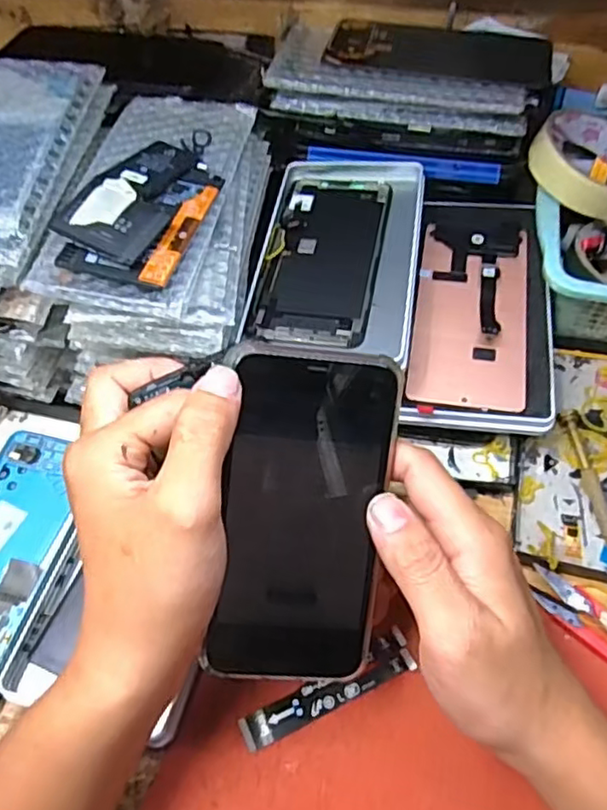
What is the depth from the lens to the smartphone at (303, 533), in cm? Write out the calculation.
Edge pixels: (320, 352), (285, 679)
Actual size parallel to the image plane ≈ 14.6 cm
Apparent size = √((320 − 285)² + (679 − 352)²) = 329 px
Focal length ≈ 630 px
Distance = focal length × actual size ÷ apparent size = 630 × 14.6 ÷ 329 = 28.0 cm
